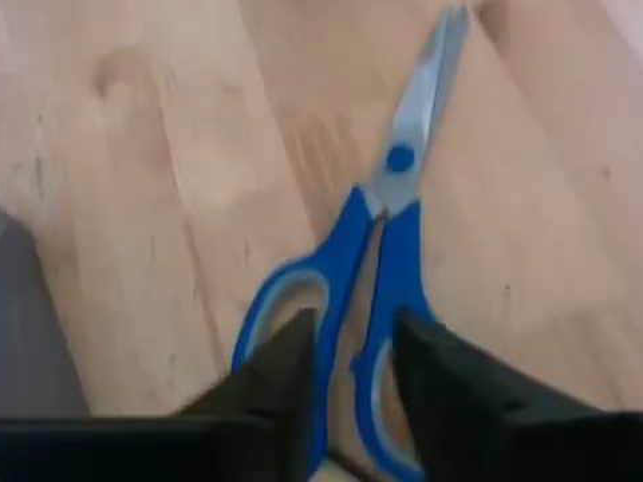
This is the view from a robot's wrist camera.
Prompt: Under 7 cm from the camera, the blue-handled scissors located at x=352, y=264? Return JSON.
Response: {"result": false}

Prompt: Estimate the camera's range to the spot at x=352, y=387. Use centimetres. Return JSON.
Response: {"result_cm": 13}

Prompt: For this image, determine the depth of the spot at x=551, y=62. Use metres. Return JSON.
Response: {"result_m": 0.16}

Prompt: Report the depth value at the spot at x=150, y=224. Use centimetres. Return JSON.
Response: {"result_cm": 16}

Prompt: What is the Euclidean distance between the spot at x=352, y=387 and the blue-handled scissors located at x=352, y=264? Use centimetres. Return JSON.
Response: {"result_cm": 4}

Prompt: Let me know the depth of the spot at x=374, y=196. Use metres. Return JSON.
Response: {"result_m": 0.14}

